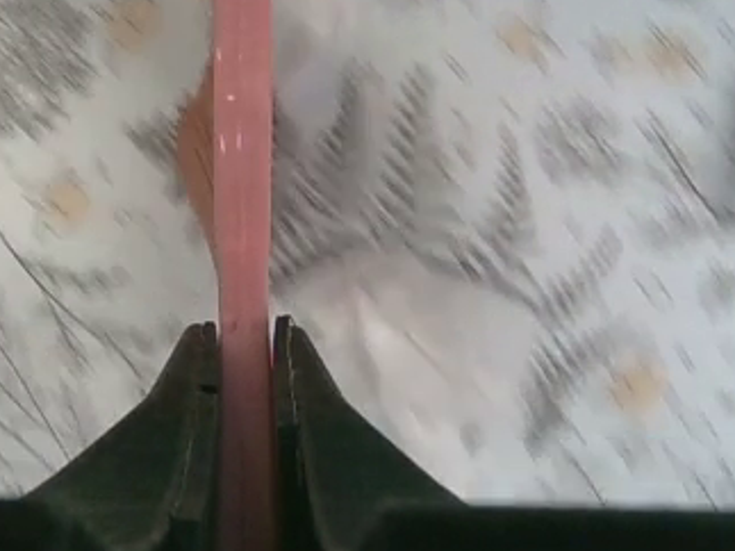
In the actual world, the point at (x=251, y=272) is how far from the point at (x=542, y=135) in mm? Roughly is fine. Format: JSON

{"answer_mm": 142}

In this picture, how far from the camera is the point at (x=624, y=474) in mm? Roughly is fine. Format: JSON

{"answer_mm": 286}

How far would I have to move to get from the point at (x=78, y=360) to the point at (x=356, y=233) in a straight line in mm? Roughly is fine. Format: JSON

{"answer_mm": 95}

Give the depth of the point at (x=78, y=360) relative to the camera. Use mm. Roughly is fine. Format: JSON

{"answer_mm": 273}

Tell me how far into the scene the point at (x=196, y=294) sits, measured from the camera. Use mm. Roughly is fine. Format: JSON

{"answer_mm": 269}

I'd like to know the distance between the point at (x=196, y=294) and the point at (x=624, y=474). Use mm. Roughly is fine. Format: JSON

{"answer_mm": 141}

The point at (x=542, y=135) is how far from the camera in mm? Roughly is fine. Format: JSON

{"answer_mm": 261}

